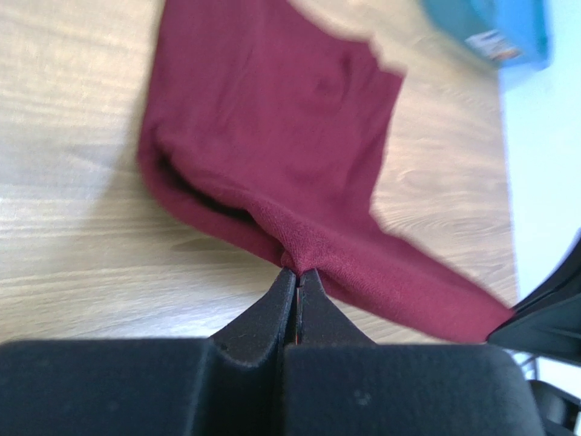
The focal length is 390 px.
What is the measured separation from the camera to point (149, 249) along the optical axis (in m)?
0.294

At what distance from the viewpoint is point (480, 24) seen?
551mm

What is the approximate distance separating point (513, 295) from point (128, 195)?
2.302ft

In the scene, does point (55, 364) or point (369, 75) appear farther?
point (369, 75)

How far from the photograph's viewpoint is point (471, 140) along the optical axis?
25.60 inches

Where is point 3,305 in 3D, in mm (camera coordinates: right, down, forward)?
(-167, 51, 237)

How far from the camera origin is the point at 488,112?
0.704 metres

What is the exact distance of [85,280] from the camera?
26.6cm

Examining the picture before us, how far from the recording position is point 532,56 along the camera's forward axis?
633mm

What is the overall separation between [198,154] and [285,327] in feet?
0.818

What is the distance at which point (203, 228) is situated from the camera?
30.2 cm

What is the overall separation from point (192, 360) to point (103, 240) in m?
0.267

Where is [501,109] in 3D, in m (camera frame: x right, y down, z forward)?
(0.413, -0.213, 0.743)

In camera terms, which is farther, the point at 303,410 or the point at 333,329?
the point at 333,329

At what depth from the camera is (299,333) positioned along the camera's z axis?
0.267ft

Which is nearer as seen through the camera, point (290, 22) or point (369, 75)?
point (290, 22)

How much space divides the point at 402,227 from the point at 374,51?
0.730 feet

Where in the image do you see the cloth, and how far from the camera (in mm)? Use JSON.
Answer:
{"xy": [290, 155], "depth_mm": 378}
